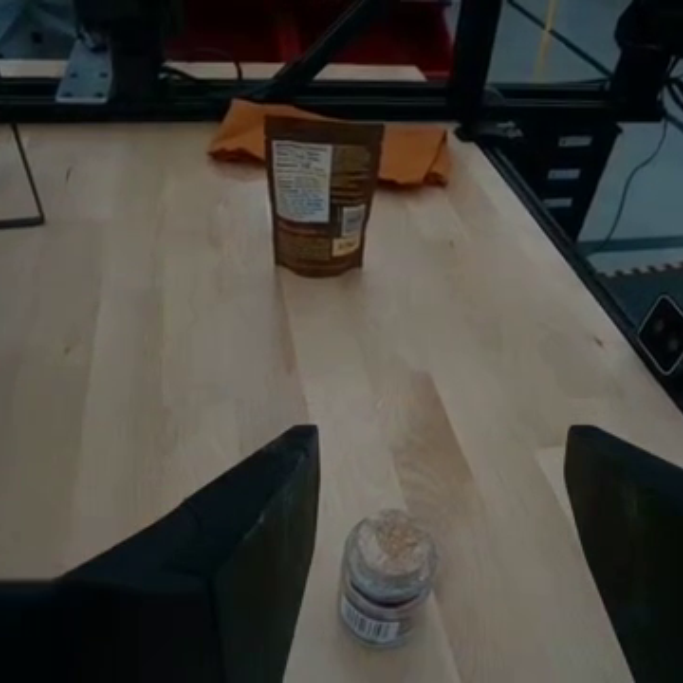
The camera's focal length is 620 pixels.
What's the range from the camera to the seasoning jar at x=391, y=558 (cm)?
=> 25.3
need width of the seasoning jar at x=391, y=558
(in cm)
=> 3.9
